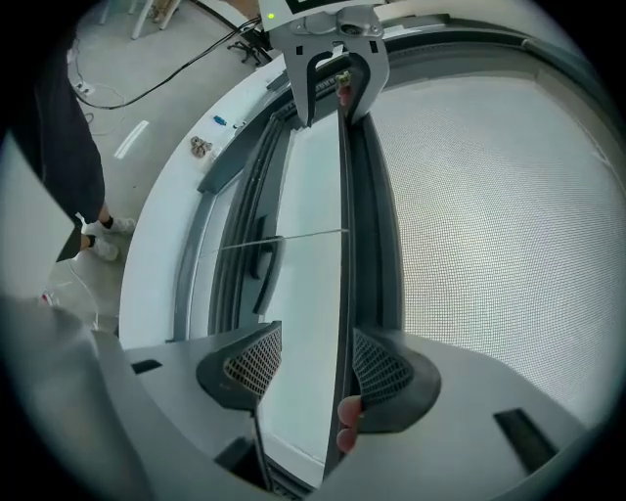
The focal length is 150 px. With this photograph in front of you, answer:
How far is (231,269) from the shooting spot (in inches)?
8.93

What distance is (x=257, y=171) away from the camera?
0.286 m

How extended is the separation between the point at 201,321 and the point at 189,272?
0.290m

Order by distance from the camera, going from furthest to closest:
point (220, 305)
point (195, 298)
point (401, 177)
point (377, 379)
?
point (195, 298)
point (220, 305)
point (401, 177)
point (377, 379)

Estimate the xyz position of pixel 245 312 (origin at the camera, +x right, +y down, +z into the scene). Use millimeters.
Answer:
(-117, 102, 220)

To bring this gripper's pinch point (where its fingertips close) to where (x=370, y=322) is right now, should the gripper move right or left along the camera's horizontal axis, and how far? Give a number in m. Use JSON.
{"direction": "right", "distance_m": 0.049}

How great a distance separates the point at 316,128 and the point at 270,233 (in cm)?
31.4

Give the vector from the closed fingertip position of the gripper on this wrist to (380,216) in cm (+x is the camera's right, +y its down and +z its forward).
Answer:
(6.2, -8.2, 0.9)

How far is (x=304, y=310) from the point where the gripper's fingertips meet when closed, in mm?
110

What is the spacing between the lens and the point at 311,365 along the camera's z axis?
0.179 metres

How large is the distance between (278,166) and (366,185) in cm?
27.8

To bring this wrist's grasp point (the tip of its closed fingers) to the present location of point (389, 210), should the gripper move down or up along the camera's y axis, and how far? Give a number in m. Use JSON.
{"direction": "up", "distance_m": 0.087}

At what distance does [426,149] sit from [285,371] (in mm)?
405

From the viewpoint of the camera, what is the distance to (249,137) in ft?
1.402

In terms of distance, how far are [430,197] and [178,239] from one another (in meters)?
1.024

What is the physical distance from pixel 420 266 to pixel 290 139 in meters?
0.454

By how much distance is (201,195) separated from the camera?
735mm

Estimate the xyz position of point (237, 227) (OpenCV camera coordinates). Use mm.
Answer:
(-142, -43, 247)

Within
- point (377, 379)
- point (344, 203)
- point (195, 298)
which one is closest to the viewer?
point (377, 379)

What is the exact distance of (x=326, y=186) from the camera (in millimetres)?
250

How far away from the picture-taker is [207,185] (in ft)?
2.225

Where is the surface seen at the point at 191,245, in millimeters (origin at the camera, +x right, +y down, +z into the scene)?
(-674, -33, 661)

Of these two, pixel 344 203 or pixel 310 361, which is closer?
pixel 344 203

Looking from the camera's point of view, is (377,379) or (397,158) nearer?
(377,379)

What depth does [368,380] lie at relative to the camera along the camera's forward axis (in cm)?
7.5

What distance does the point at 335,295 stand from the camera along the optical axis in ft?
0.621

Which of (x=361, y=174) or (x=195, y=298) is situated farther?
(x=195, y=298)
